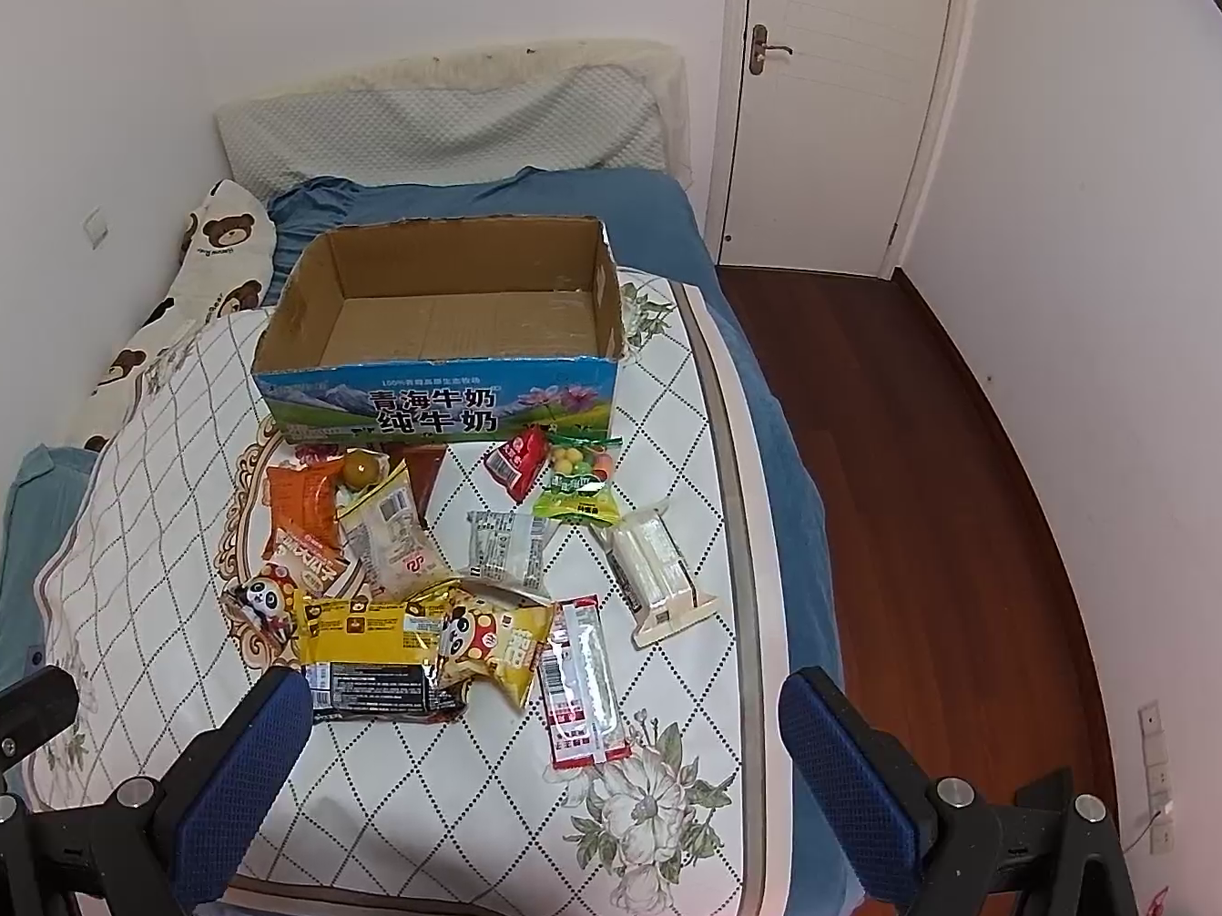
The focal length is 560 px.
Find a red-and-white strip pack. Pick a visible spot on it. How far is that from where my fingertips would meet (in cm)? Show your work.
Where the fingertips would meet: at (551, 664), depth ≈ 12.9 cm
Red-and-white strip pack: at (582, 679), depth ≈ 42.1 cm
Ahead = object depth - fingertip depth = 42.1 - 12.9 = 29.2 cm
Right of the fingertips ≈ 2.6 cm
Down from the fingertips ≈ 9.5 cm
Straight-line distance = √(ahead² + right² + down²) = √(29.2² + 2.6² + 9.5²) = 30.8 cm
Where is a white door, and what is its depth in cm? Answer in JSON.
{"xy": [841, 74], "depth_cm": 131.8}
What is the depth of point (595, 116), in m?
1.493
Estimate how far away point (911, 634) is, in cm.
120.2
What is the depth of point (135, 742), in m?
0.407
